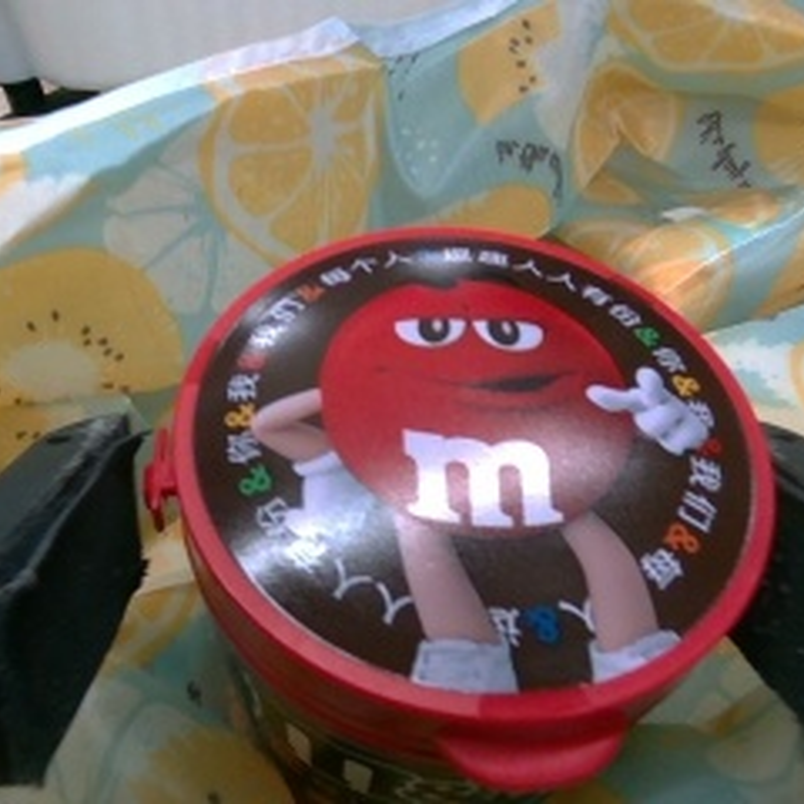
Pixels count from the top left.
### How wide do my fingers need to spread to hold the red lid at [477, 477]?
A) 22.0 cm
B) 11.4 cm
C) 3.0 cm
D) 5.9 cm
D

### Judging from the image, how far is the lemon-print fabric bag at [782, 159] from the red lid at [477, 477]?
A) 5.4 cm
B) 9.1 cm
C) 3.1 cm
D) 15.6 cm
D

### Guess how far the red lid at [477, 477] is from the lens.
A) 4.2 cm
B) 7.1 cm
B

